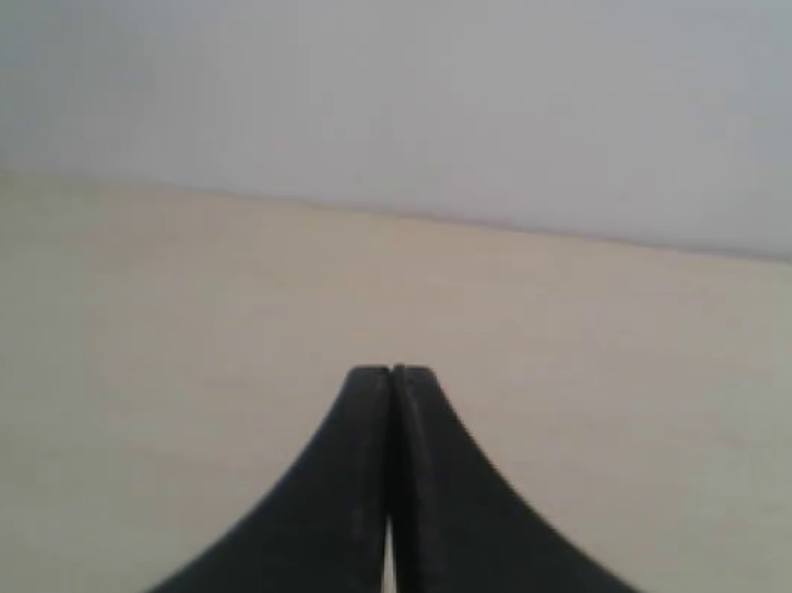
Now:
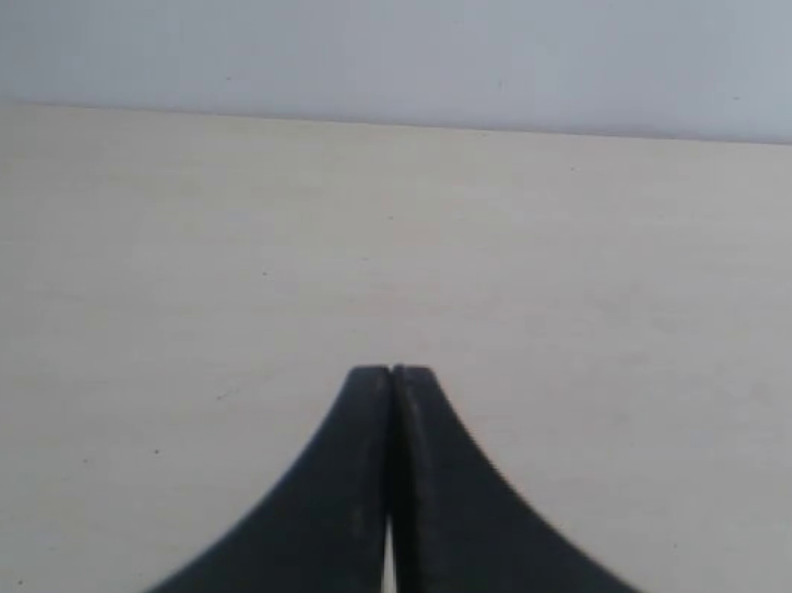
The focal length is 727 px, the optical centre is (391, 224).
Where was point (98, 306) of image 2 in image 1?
[223, 396]
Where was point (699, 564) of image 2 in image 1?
out of view
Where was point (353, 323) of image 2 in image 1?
hidden
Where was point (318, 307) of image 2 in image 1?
hidden
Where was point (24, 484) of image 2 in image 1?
[144, 575]
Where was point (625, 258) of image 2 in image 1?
[757, 395]
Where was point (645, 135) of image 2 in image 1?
[778, 258]
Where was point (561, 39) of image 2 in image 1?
[690, 156]
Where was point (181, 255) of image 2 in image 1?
[302, 350]
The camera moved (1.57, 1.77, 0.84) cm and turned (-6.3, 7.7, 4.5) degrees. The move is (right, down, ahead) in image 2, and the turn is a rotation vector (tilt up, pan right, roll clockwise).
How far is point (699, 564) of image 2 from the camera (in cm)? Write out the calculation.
In image 1: out of view, so can't triangulate
Depth by eye ~ 32.0 cm
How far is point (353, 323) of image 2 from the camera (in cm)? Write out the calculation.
In image 1: hidden, so can't triangulate
Depth by eye ~ 43.0 cm
